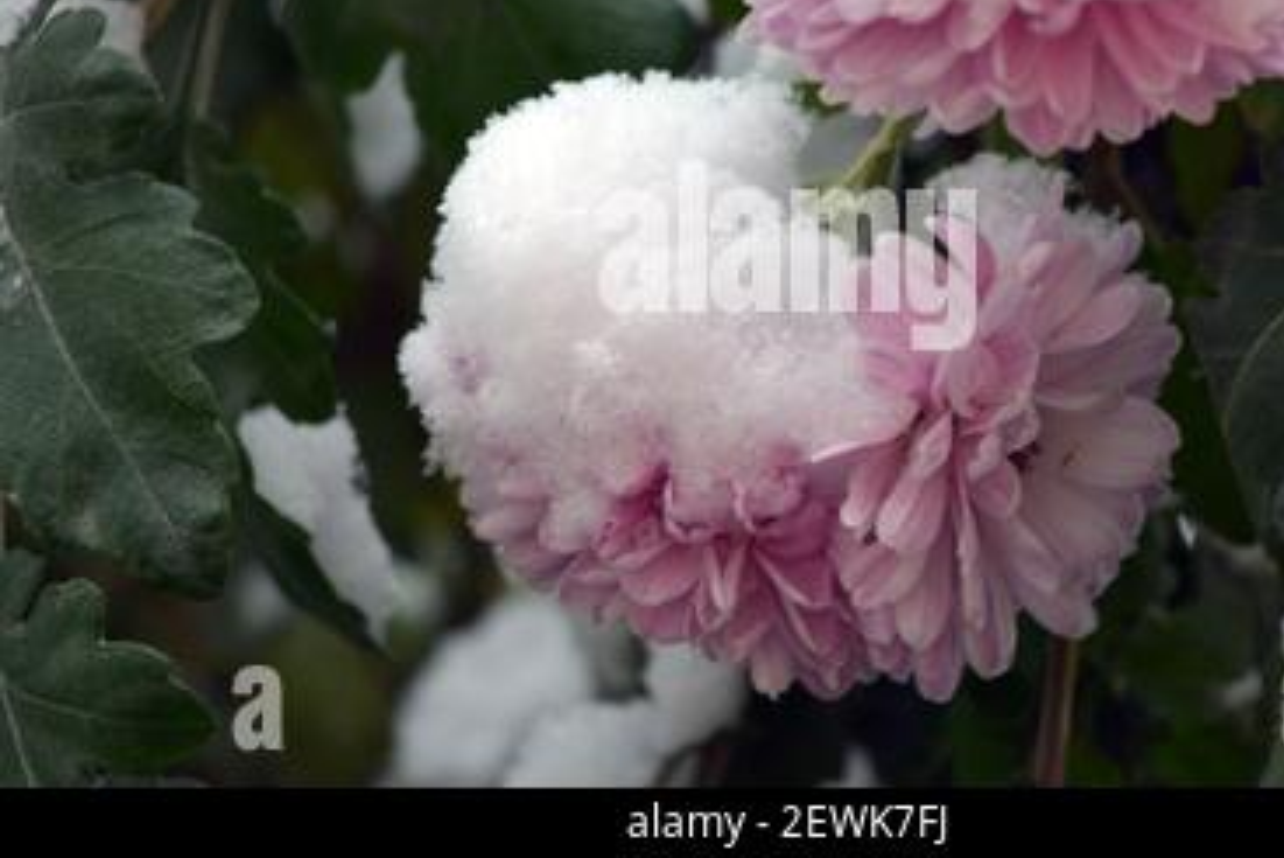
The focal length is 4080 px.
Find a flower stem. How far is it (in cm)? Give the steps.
Pixel: (1054, 716)
Edge pixels: (1047, 786), (1061, 639)
Size in the image = sqrt((1061 - 1047)^2 + (786 - 639)^2) = 148 px
Real size: about 2.0 cm
Distance from the camera = focal length * real size / size in the image = 4080 * 2.0 / 148 = 55.1 cm
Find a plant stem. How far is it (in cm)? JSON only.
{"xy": [215, 26], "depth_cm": 60.4}
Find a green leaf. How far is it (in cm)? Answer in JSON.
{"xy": [1275, 330], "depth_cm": 49.0}
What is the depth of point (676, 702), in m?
0.633
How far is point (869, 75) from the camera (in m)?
0.457
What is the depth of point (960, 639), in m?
0.477
